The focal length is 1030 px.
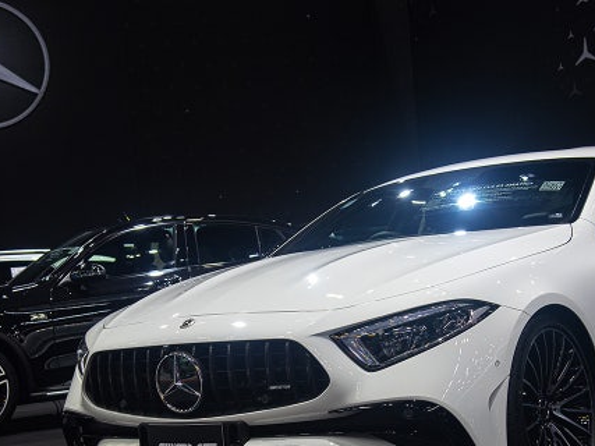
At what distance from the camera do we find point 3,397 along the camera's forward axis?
8067 mm

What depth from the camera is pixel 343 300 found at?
3.76 metres

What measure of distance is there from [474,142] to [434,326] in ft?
45.0

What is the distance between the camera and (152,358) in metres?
3.90

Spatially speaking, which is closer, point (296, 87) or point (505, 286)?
point (505, 286)

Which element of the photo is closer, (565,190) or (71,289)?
(565,190)

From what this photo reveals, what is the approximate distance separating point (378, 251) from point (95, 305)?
177 inches

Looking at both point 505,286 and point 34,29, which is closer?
point 505,286

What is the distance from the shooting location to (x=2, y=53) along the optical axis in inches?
627

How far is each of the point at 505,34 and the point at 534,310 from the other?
1294 centimetres

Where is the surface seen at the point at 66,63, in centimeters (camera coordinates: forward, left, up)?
(1638, 370, 255)

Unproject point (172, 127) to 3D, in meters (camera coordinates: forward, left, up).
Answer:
(17.38, 2.12, 1.61)

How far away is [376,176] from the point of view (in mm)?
19446

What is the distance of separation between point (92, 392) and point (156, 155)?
13.3 meters

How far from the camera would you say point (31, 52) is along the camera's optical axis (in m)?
16.1

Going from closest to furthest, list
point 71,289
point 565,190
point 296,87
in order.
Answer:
point 565,190 → point 71,289 → point 296,87

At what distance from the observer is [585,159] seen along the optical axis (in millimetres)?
5171

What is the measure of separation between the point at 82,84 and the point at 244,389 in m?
13.5

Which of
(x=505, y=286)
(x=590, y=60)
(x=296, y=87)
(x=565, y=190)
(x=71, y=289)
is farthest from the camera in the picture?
(x=296, y=87)

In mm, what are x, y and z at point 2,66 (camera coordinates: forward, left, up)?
(15933, 4606, 2446)

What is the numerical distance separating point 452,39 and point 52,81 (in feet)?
21.8

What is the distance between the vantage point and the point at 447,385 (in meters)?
3.48

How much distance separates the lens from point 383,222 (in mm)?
5554
